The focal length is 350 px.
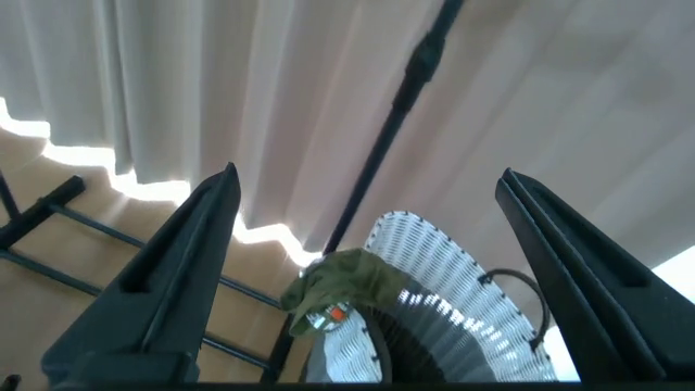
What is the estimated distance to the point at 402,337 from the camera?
839 millimetres

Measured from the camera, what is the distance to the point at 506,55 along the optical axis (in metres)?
0.645

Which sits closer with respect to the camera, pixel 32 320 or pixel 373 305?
pixel 373 305

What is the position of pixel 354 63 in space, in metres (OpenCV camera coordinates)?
(0.022, -0.270, 0.715)

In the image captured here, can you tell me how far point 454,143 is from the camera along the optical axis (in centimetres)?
77.5

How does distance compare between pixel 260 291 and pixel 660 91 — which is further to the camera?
pixel 260 291

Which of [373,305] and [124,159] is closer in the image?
[373,305]

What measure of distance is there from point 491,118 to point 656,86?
0.279 m

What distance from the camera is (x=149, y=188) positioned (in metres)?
1.029

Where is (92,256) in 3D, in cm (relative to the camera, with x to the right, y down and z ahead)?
(-61.3, 14.6, 85.8)

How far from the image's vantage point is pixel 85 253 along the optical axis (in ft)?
2.813

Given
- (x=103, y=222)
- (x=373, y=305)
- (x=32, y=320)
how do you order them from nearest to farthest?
1. (x=373, y=305)
2. (x=32, y=320)
3. (x=103, y=222)

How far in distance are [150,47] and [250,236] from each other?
1.777 ft

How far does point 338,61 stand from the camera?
0.719m

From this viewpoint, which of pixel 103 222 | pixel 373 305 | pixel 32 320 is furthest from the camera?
pixel 103 222

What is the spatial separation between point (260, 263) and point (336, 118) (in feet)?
1.524

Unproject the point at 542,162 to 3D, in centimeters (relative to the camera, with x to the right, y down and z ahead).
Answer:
(42.8, -7.4, 75.5)

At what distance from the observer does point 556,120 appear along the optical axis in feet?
2.284

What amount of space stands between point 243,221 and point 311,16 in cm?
62.6

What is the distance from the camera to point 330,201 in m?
0.974

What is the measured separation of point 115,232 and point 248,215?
0.340 meters

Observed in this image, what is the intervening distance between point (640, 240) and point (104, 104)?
133.6 cm

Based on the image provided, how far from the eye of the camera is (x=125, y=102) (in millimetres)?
896
